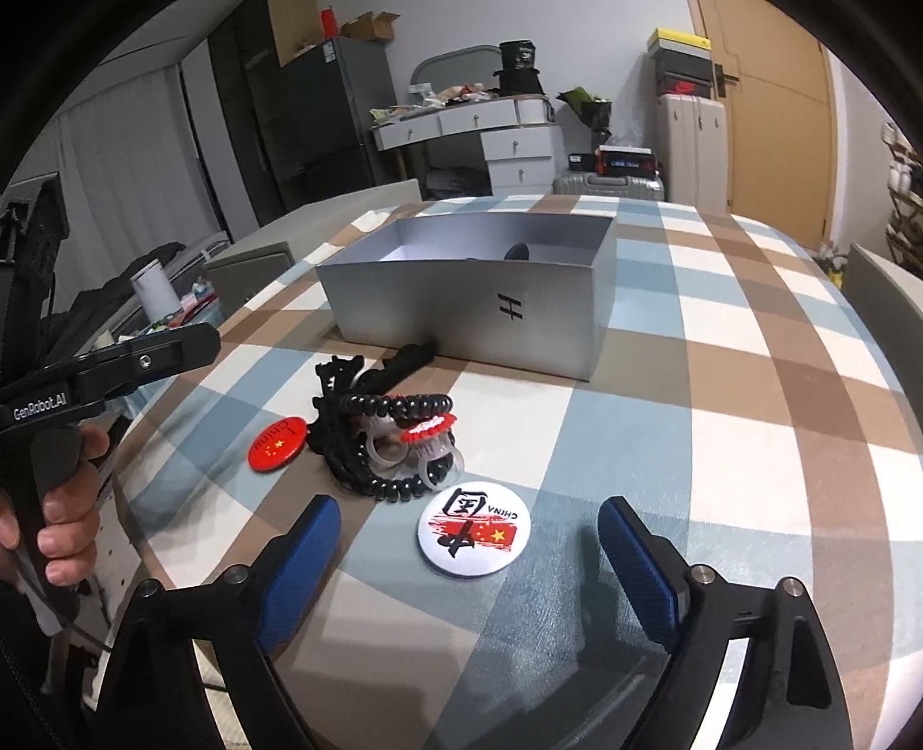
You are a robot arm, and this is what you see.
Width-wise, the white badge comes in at 4 cm.
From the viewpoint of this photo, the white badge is 12 cm away.
